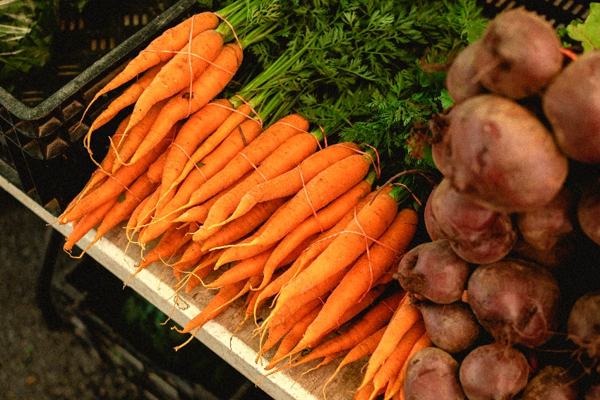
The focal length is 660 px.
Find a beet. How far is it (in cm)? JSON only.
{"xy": [498, 154], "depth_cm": 47.3}
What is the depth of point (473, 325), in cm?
57.8
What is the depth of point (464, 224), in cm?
53.2
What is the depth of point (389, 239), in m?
0.70
